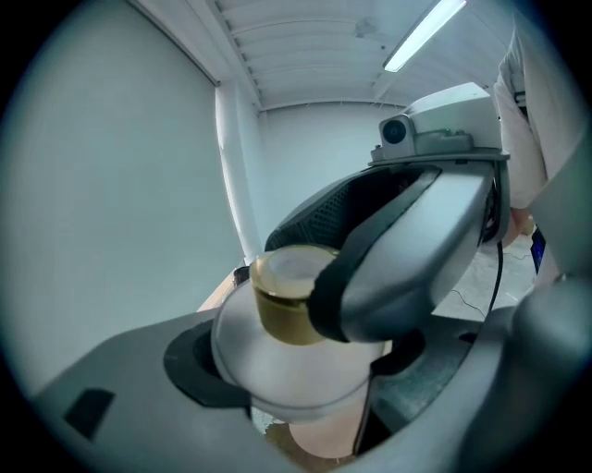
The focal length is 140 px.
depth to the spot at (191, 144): 74.5 centimeters
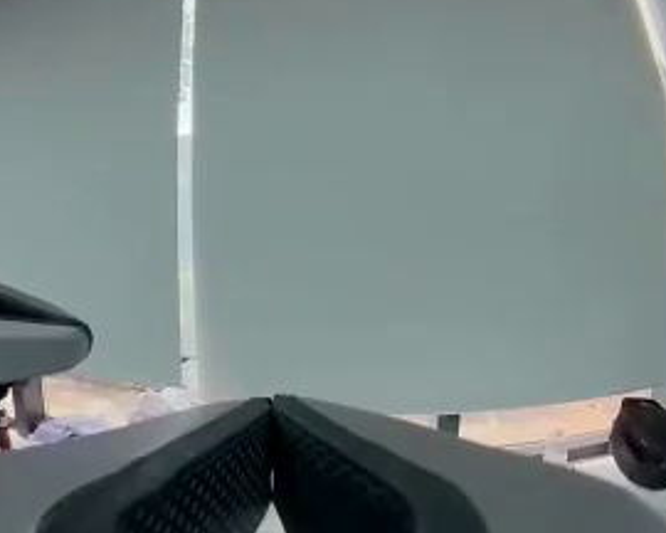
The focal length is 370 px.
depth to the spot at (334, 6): 111.1 centimeters
